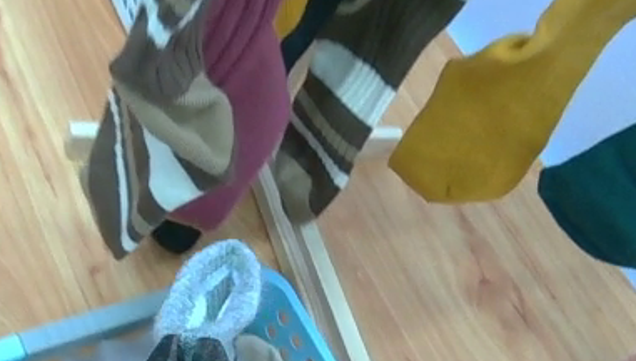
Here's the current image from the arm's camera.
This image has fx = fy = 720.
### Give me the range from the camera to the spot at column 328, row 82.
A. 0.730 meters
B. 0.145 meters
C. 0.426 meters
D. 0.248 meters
C. 0.426 meters

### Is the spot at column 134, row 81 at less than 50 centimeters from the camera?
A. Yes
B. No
A. Yes

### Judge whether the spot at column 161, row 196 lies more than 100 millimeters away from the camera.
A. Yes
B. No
A. Yes

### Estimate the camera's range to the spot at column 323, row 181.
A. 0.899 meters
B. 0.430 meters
B. 0.430 meters

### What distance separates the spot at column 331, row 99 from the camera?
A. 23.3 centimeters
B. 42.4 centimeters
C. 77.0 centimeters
B. 42.4 centimeters

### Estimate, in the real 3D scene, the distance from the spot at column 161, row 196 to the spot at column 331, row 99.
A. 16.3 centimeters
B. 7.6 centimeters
A. 16.3 centimeters

